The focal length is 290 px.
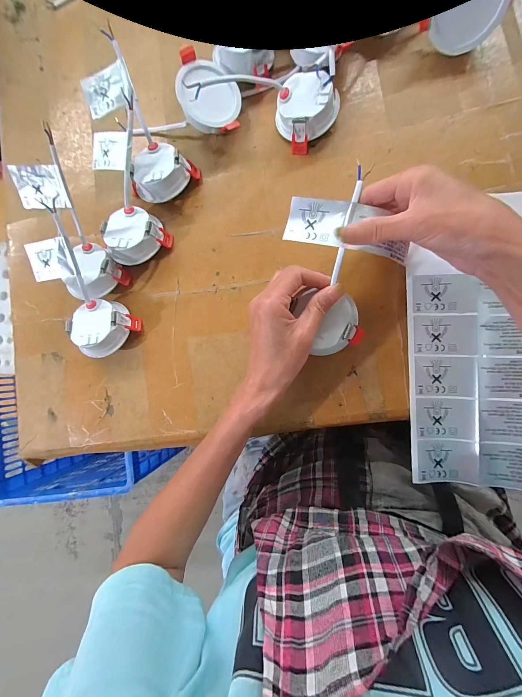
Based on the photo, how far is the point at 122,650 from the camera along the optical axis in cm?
18.9

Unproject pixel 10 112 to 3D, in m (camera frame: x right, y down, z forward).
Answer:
(-0.354, -0.333, 0.404)

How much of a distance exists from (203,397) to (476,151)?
0.401 metres

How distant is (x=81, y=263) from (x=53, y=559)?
4.986ft

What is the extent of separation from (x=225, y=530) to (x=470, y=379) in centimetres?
38.5

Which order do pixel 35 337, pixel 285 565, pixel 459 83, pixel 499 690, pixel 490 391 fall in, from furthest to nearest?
pixel 35 337
pixel 459 83
pixel 490 391
pixel 285 565
pixel 499 690

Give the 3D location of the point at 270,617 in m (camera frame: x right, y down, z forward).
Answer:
(0.006, 0.166, 0.176)

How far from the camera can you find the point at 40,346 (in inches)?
14.90

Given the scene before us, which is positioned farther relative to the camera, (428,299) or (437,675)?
(428,299)

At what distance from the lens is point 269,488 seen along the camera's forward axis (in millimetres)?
360

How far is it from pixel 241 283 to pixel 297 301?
8.9 cm

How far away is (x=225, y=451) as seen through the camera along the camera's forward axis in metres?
0.266

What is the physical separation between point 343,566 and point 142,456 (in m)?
0.719

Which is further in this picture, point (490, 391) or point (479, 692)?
point (490, 391)

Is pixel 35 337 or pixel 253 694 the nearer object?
pixel 253 694

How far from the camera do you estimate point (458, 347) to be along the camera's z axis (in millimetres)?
291

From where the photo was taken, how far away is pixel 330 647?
0.524ft

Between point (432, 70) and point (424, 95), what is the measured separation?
0.116 ft

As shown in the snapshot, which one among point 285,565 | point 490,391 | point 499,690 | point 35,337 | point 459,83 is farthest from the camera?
point 35,337

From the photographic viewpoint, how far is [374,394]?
0.303 meters

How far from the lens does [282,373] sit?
249mm

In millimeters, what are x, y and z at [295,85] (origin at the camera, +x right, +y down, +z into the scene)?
(38, -289, 315)

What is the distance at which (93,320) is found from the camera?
0.334 m
